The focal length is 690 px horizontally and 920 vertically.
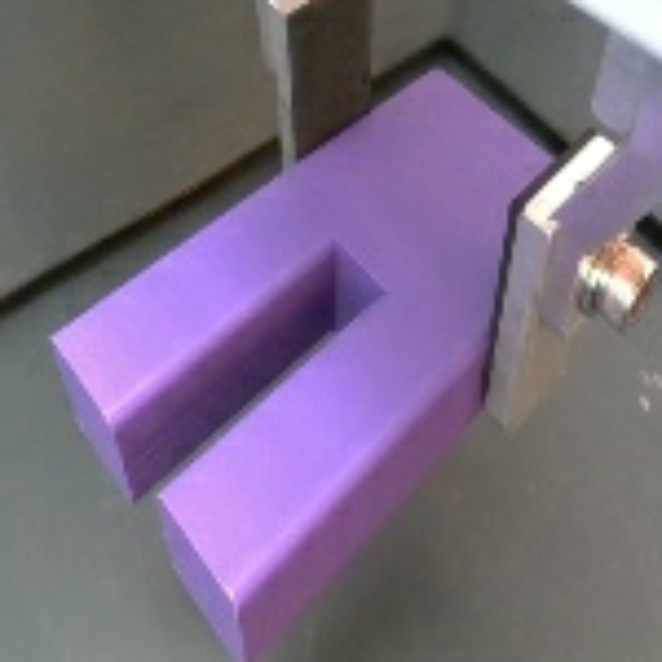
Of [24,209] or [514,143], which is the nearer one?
[514,143]

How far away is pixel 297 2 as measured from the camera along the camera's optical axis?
0.496ft

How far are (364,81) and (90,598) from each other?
0.126 metres

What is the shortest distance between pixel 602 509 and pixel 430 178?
0.324ft

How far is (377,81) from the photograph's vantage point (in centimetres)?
30.9

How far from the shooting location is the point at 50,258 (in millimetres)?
243

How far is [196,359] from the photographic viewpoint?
5.30 inches

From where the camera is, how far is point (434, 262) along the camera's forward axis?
147 mm

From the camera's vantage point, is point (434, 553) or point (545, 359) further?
point (434, 553)

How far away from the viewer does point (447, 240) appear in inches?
5.92

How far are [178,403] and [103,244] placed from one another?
139mm

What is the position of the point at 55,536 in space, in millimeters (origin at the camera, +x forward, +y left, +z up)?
(200, 79, -45)

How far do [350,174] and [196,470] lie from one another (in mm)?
67

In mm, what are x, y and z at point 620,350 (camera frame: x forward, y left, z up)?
(235, -101, -5)

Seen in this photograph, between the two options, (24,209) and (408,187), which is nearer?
(408,187)

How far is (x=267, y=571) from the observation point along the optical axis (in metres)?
0.112

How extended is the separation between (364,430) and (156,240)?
159mm

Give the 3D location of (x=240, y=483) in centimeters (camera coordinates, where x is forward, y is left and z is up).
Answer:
(11.8, 1.5, -2.0)

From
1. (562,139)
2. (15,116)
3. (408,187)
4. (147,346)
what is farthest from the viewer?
(562,139)

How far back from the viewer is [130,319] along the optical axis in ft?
0.449

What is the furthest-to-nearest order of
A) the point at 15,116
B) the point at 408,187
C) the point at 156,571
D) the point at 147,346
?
the point at 15,116
the point at 156,571
the point at 408,187
the point at 147,346

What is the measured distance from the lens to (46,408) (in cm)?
22.3
